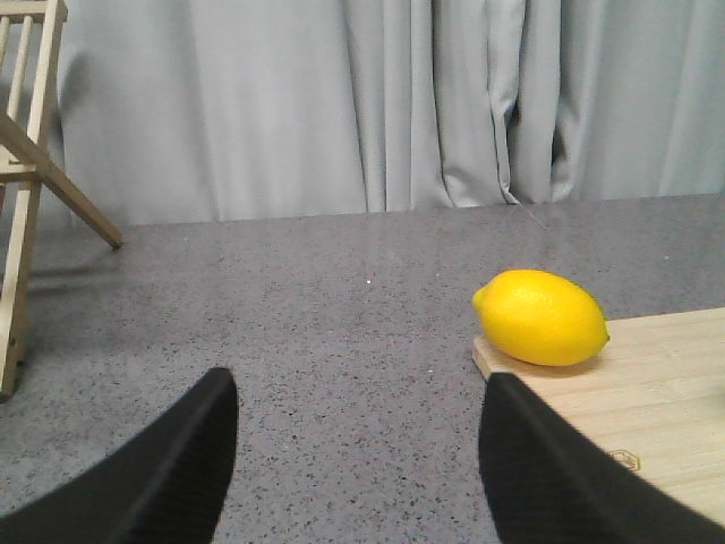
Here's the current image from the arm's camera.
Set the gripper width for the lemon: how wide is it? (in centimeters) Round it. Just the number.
6
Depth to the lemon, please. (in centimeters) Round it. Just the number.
37
